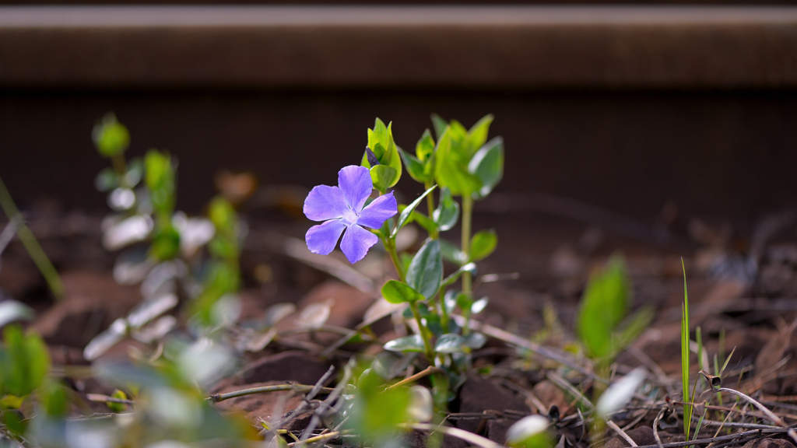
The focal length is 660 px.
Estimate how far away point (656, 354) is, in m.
0.348
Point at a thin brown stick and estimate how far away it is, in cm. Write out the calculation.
Location: (264, 390)
Edge pixels: (205, 398), (332, 389)
Apparent size = sqrt((332 - 205)**2 + (398 - 389)**2) = 127 px
True size ~ 5.0 cm
Depth = focal length * true size / apparent size = 660 * 5.0 / 127 = 26.0 cm
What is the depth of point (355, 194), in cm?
24.0
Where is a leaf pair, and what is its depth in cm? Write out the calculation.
Location: (468, 158)
Edge pixels: (452, 120), (485, 195)
Apparent size = sqrt((485 - 452)**2 + (195 - 120)**2) = 82 px
True size ~ 3.7 cm
Depth = focal length * true size / apparent size = 660 * 3.7 / 82 = 29.8 cm
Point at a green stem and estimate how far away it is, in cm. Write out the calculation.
Location: (466, 252)
Edge pixels: (466, 193), (466, 333)
Apparent size = 333 - 193 = 140 px
True size ~ 6.7 cm
Depth = focal length * true size / apparent size = 660 * 6.7 / 140 = 31.6 cm
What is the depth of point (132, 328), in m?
0.355
